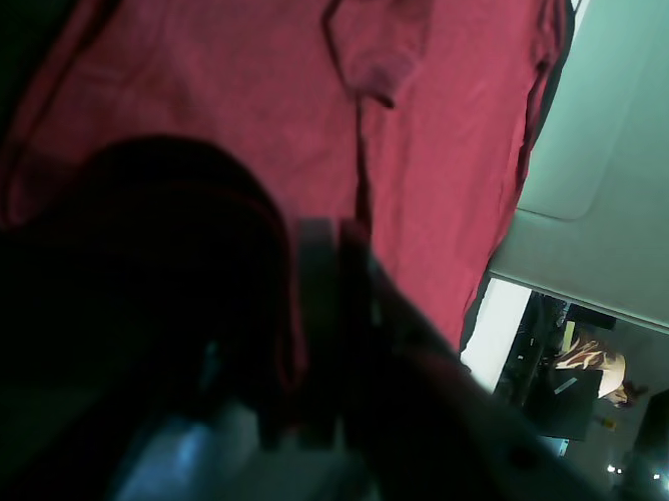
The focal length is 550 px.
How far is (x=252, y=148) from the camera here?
20.5 centimetres

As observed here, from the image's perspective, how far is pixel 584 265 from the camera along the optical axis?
31.19 inches

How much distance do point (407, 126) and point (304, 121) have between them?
0.393 feet

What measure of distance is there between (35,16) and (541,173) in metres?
0.806

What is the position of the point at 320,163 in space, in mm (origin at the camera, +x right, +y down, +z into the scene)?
(-7, -40, 255)

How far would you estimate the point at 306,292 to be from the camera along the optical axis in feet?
0.332

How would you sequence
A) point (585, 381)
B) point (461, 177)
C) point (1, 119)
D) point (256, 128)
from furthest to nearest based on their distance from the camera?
point (585, 381) > point (461, 177) > point (256, 128) > point (1, 119)

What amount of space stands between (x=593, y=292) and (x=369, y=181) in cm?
59.8

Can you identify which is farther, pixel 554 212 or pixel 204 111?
pixel 554 212

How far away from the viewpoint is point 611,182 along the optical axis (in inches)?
31.17

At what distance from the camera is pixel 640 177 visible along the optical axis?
0.777 metres

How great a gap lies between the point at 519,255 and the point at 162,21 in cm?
75.6

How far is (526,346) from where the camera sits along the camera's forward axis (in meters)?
2.013

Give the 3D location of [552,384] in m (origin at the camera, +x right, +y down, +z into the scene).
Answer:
(0.789, 0.491, 1.996)

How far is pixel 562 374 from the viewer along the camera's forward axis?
1.989 m

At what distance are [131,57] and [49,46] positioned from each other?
0.023m

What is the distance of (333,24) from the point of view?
0.226 metres

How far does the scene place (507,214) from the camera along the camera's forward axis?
0.767m

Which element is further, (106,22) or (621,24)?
(621,24)

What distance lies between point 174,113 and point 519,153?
24.61 inches

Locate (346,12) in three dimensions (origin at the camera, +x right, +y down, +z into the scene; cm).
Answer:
(0.4, -9.8, 23.0)

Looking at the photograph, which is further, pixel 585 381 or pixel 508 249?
pixel 585 381

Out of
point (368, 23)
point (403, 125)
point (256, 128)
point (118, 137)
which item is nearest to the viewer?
point (118, 137)
